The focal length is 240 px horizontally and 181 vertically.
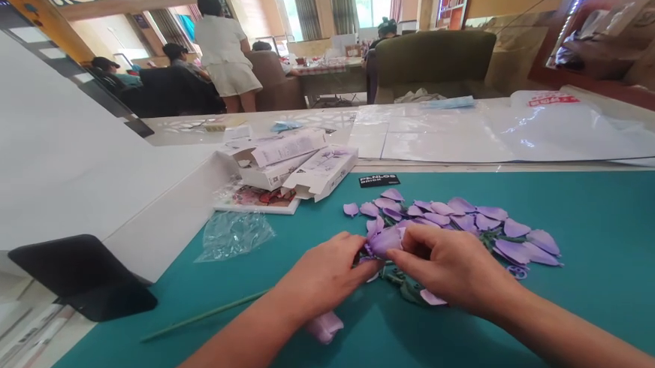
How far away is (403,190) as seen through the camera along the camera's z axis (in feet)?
1.64

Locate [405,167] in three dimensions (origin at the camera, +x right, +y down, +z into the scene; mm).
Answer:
(195, -56, 571)

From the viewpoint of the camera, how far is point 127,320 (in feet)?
1.17

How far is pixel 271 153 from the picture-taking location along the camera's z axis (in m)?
0.51

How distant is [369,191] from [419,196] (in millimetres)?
105

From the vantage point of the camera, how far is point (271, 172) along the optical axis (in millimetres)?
511

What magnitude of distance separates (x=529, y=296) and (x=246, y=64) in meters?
2.75

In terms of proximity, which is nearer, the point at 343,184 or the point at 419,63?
the point at 343,184

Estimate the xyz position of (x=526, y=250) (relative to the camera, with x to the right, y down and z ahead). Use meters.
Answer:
(0.291, 0.129, 0.332)

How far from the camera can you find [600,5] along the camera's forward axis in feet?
2.52

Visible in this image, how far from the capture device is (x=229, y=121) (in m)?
1.08

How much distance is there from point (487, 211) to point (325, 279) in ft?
1.13

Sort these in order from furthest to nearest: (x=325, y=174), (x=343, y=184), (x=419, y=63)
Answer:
(x=419, y=63), (x=343, y=184), (x=325, y=174)

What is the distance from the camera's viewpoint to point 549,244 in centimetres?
33.9

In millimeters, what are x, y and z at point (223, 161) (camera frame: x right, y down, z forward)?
(-233, -71, 553)

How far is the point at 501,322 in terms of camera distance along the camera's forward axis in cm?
17.7

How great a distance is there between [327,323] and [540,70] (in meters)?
1.66

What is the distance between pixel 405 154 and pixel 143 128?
0.75 meters

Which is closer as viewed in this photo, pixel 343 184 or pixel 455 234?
pixel 455 234

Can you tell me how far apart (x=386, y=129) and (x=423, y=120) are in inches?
6.03

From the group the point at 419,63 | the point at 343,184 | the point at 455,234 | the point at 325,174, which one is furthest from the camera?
the point at 419,63

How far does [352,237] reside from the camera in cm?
29.0

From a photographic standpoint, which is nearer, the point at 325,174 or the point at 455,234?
the point at 455,234
